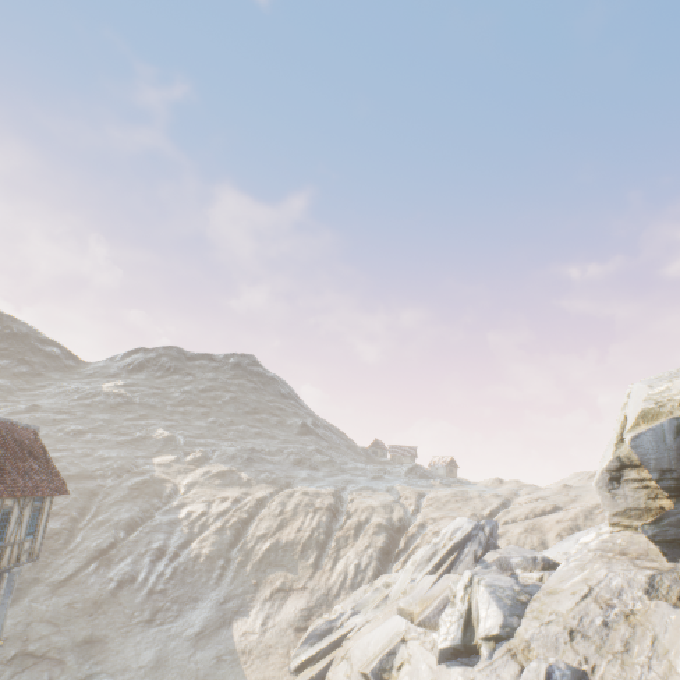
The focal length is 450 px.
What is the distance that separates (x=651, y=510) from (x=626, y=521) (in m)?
1.62

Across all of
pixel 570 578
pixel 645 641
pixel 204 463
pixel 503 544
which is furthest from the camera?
pixel 204 463

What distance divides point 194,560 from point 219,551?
9.36ft

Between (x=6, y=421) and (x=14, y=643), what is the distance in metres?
19.6

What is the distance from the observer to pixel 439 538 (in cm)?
3369

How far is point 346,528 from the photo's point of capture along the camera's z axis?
152ft

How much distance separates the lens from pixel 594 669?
1738 cm

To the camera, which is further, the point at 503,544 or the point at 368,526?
the point at 368,526

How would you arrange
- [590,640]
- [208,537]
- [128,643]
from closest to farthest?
[590,640]
[128,643]
[208,537]

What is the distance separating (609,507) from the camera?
80.2 feet

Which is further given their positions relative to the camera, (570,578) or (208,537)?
(208,537)

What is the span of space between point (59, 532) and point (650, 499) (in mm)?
47475

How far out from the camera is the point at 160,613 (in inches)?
1312

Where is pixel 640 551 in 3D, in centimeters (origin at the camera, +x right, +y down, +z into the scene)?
(1471, 1053, 2179)

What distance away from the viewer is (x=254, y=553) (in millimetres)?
42139

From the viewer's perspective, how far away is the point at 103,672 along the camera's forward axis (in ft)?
89.0

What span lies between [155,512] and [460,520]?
34.1 metres

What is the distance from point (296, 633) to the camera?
105ft

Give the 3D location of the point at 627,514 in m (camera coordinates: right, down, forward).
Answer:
(15.17, 9.42, 23.57)

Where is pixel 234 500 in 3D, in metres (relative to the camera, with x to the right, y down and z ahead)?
(-13.16, 20.30, 53.48)

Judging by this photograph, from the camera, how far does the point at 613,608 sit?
19.2 m

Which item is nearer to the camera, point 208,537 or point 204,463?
point 208,537

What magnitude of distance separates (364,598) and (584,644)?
19.3 metres
